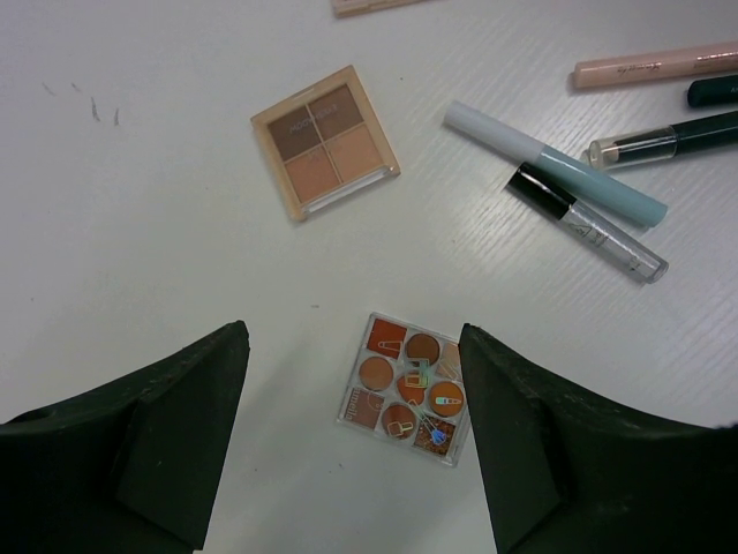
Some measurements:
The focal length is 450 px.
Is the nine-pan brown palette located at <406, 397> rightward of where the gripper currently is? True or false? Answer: true
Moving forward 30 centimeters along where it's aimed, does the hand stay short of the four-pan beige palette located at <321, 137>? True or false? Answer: false
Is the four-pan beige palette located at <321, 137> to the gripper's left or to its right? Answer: left
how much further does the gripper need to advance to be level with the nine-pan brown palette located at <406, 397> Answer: ~0.029 meters
